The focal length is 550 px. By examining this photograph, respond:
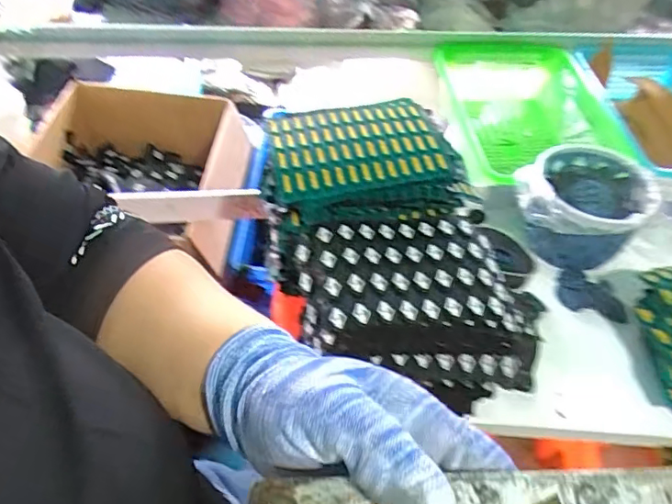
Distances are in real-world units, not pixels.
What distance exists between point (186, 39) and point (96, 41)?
172mm

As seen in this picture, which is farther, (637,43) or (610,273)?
(637,43)

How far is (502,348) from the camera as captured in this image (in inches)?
21.31

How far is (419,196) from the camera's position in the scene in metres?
0.626

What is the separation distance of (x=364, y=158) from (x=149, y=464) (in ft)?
1.466

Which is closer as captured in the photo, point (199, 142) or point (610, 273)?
point (610, 273)

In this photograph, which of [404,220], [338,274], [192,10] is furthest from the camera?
[192,10]

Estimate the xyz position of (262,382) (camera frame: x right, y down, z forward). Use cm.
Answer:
(-3.1, 5.6, 23.7)

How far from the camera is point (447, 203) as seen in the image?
63.5cm

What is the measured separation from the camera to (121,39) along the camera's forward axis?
105.3cm

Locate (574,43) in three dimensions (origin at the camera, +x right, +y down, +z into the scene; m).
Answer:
(0.473, -0.414, 1.063)

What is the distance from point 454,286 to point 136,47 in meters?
0.828

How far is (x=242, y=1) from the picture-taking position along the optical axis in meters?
2.446

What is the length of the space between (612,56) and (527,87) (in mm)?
171

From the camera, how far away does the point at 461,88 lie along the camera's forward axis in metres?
1.171

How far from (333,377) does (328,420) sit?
0.065 feet

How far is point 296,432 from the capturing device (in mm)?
209

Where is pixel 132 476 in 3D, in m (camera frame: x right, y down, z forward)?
(-0.083, 0.092, 0.230)

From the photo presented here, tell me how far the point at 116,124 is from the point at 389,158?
921mm

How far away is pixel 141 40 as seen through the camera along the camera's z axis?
3.474 ft

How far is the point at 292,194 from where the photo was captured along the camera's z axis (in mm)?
602

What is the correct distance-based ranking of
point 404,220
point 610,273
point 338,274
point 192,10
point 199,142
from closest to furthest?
point 338,274
point 404,220
point 610,273
point 199,142
point 192,10
